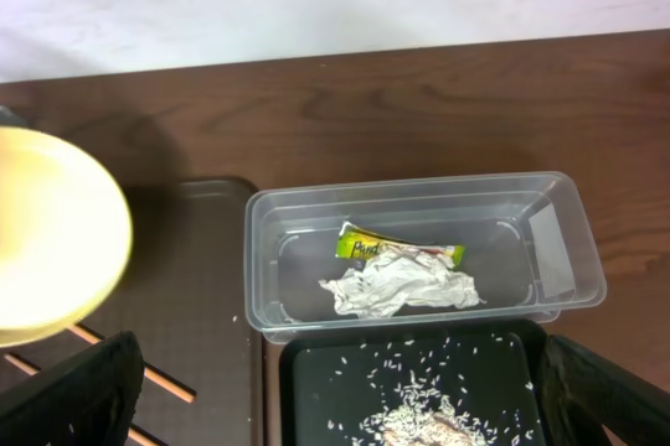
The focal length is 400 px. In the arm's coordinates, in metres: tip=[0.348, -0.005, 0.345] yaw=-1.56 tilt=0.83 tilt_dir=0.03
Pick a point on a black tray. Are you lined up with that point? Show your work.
Black tray: at (313, 371)
Going straight down, the gripper lands at: (343, 385)
Error right in the picture ≈ -0.032 m
Error up in the picture ≈ 0.014 m
Picture right, in the arm's axes = (cos(yaw), sin(yaw)) = (cos(-1.56), sin(-1.56)) = (0.011, -1.000)
Picture up, in the arm's axes = (-sin(yaw), cos(yaw)) = (1.000, 0.011)
Move = error right × picture right + error up × picture up = -0.032 × (0.011, -1.000) + 0.014 × (1.000, 0.011) = (0.014, 0.032) m
Target = tip + move = (0.348, -0.005) + (0.014, 0.032) = (0.362, 0.027) m
Length of the move = √(0.014² + 0.032²) = 0.035 m
Lined up (within 0.02 m)? 0.035 ≥ 0.02, so no
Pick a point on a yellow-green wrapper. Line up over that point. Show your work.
Yellow-green wrapper: at (395, 248)
Going straight down, the gripper lands at: (343, 385)
Error right in the picture ≈ 0.057 m
Error up in the picture ≈ 0.140 m
Picture right, in the arm's axes = (cos(yaw), sin(yaw)) = (cos(-1.56), sin(-1.56)) = (0.011, -1.000)
Picture up, in the arm's axes = (-sin(yaw), cos(yaw)) = (1.000, 0.011)
Move = error right × picture right + error up × picture up = 0.057 × (0.011, -1.000) + 0.140 × (1.000, 0.011) = (0.141, -0.055) m
Target = tip + move = (0.348, -0.005) + (0.141, -0.055) = (0.489, -0.060) m
Length of the move = √(0.141² + (-0.055)²) = 0.151 m
Lined up before the move (within 0.02 m)? 0.151 ≥ 0.02, so no
